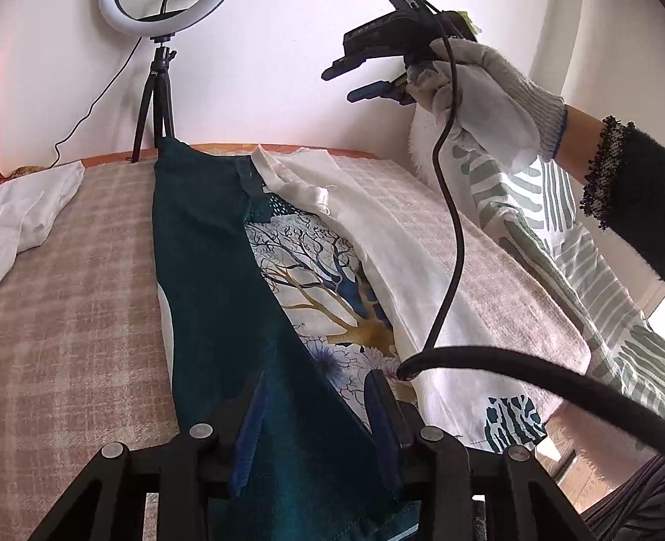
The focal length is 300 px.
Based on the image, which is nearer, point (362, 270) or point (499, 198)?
point (362, 270)

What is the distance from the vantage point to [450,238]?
423mm

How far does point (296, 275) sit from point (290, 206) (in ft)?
0.437

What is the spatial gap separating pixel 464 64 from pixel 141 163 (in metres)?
0.465

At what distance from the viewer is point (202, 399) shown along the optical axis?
6.10 inches

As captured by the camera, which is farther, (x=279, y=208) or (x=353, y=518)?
(x=279, y=208)

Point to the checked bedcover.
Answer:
[36, 347]

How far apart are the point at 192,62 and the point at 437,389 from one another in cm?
61.0

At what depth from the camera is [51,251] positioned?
0.698ft

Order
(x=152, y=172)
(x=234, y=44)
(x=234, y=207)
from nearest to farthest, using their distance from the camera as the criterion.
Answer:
(x=234, y=207) → (x=152, y=172) → (x=234, y=44)

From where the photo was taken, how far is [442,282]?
0.295m

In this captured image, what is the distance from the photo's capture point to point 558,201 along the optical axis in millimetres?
701

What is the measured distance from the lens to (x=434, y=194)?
1.824 feet

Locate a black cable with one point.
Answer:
(457, 229)

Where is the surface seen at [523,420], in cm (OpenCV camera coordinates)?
(15.8, 11.7, 18.9)

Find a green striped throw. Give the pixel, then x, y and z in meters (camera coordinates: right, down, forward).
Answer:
(569, 258), at (0.683, -0.051, 0.680)

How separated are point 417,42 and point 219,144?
0.447 m

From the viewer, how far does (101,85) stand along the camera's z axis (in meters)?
0.349

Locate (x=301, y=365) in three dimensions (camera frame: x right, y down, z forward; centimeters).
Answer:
(-1.9, 6.0, 18.5)

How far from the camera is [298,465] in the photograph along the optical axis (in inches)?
5.55
